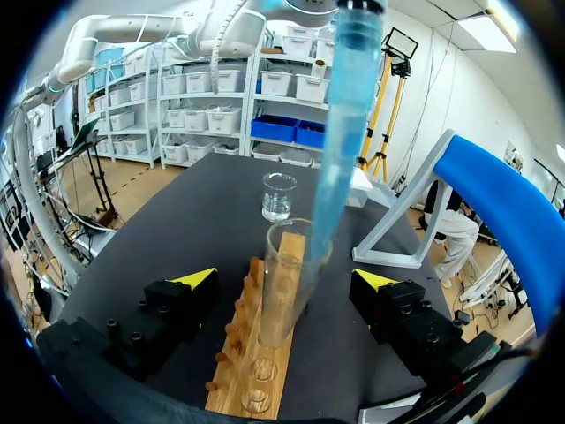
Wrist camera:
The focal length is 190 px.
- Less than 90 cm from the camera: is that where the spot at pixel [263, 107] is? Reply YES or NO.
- NO
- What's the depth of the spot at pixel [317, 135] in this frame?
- about 157.4 cm
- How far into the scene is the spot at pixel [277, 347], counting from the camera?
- about 11.8 cm
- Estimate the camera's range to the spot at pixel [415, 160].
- about 206.2 cm
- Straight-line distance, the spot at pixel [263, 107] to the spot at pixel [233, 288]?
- about 223.7 cm
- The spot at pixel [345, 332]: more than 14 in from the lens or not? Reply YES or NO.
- NO
